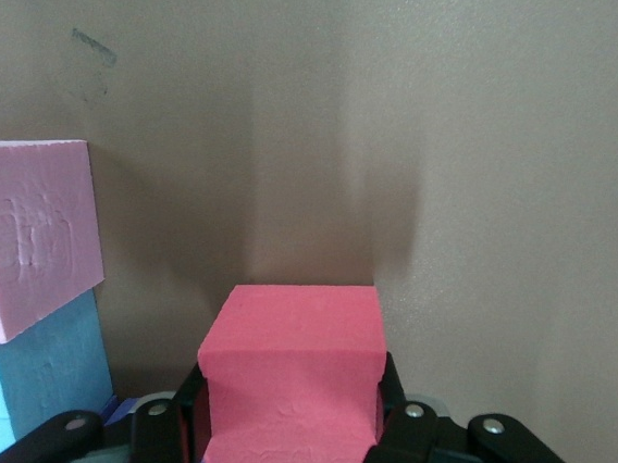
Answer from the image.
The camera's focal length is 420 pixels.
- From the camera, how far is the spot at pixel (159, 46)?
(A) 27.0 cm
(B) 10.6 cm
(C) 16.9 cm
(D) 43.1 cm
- C
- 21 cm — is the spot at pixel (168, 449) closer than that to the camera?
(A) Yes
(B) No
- A
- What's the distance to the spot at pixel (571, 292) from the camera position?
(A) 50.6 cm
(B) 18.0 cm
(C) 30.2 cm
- B
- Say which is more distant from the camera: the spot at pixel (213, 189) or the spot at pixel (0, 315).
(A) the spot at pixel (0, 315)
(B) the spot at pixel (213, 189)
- B
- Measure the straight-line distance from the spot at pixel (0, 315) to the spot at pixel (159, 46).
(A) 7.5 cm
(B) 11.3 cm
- B
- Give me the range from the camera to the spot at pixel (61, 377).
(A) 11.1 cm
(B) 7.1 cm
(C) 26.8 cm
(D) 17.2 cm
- D
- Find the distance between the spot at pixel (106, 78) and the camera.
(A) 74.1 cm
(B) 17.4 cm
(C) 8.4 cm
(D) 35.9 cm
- B
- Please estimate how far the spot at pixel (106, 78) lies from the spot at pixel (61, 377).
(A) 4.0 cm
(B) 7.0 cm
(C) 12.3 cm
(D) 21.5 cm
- C
